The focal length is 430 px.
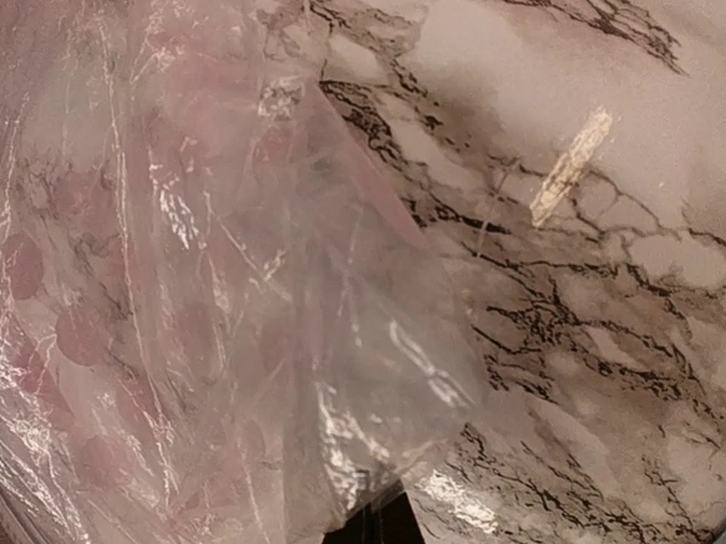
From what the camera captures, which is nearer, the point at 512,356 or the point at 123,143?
the point at 512,356

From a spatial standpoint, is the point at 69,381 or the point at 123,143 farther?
the point at 69,381

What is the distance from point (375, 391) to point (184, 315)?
76 mm

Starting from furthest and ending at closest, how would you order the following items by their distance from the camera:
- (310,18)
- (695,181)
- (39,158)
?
(39,158), (310,18), (695,181)

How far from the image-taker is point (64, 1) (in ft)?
0.54

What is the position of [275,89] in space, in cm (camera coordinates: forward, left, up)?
(12.8, 2.8, 5.9)

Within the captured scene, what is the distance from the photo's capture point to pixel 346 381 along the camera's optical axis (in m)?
0.13

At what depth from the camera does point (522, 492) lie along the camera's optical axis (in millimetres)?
116

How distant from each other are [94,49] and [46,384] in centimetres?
17.6

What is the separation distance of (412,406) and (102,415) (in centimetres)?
15.2

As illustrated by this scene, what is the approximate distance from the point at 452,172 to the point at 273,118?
0.192ft

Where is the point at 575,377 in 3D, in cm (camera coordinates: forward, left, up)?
(10.9, -6.0, -3.0)

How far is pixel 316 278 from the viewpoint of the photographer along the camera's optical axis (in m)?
0.13

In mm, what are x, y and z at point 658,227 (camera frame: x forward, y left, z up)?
(99, -81, 12)

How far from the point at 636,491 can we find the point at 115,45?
0.27m

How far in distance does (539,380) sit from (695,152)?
80mm

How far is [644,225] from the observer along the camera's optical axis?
10.0 cm

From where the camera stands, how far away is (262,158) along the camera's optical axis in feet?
0.43

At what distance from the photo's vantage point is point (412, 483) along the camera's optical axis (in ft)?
0.42

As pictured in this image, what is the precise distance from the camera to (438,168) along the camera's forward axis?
116mm

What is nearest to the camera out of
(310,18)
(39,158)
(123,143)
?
(310,18)

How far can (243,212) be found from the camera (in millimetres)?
134
